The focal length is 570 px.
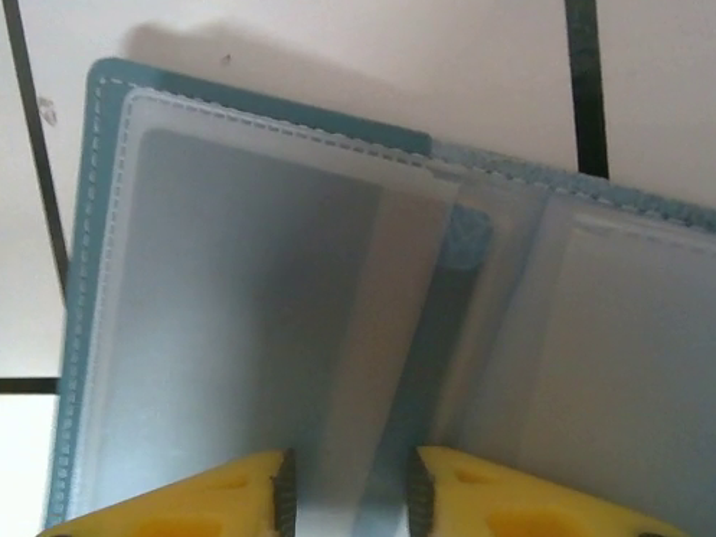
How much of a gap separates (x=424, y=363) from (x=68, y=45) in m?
0.087

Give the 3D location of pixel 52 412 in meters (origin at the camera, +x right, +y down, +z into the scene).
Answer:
(-0.067, 0.031, 0.121)

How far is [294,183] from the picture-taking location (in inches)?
3.65

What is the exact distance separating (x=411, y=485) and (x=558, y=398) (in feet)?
0.086

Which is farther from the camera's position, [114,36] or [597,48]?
[114,36]

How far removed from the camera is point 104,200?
0.342 ft

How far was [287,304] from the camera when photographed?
0.315 feet

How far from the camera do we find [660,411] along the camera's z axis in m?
0.083

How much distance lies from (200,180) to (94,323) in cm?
3.8

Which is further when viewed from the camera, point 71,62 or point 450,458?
point 71,62

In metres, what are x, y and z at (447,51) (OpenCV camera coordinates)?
(0.013, -0.032, 0.084)

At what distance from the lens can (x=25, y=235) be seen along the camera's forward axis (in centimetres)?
11.5

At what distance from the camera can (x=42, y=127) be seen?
109 millimetres

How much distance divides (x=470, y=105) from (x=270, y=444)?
6.6 centimetres

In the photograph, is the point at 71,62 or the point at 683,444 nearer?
the point at 683,444

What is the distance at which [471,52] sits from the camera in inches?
3.25

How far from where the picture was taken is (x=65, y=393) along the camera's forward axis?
11.5 cm
